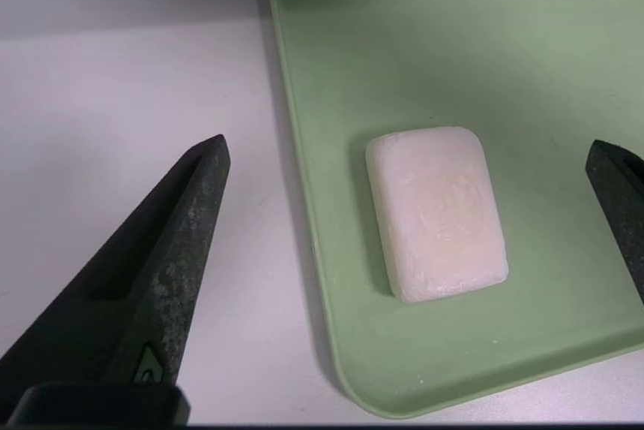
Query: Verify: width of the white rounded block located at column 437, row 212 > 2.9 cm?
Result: yes
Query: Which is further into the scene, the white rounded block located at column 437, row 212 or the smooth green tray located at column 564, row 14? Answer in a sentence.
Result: Of the white rounded block located at column 437, row 212 and the smooth green tray located at column 564, row 14, the one farther from the camera is the smooth green tray.
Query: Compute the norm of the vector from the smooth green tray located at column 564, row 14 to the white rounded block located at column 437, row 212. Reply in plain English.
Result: Straight-line distance, the smooth green tray located at column 564, row 14 to the white rounded block located at column 437, row 212: 0.18 m.
